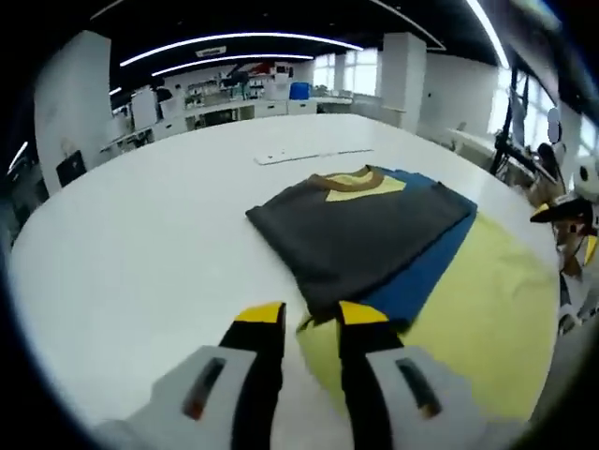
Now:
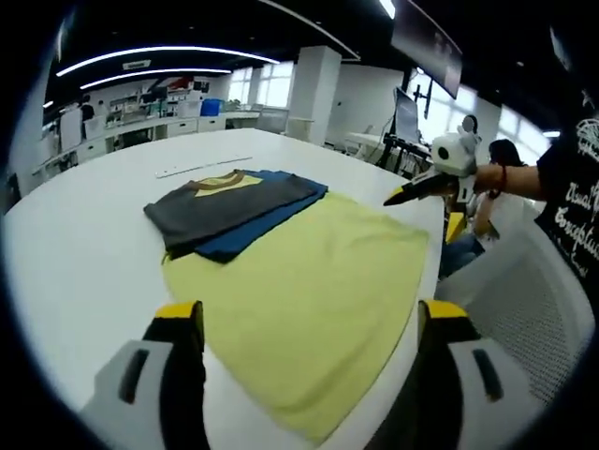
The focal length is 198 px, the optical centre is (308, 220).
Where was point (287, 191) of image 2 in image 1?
[441, 207]
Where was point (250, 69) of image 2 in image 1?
[332, 56]
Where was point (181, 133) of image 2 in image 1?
[269, 115]
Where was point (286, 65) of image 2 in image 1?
[370, 52]
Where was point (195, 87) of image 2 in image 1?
[279, 71]
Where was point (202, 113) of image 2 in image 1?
[291, 97]
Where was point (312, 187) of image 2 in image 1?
[462, 203]
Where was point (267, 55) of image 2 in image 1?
[349, 41]
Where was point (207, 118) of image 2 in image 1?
[297, 101]
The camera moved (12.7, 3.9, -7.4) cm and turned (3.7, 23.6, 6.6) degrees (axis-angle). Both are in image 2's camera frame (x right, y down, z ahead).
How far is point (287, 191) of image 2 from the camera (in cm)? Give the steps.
In image 1: (441, 207)
Lens distortion: too large to triangulate
Estimated depth ≈ 39.2 cm
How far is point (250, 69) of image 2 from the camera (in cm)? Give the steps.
In image 1: (332, 56)
Lens distortion: too large to triangulate
Estimated depth ≈ 495.1 cm
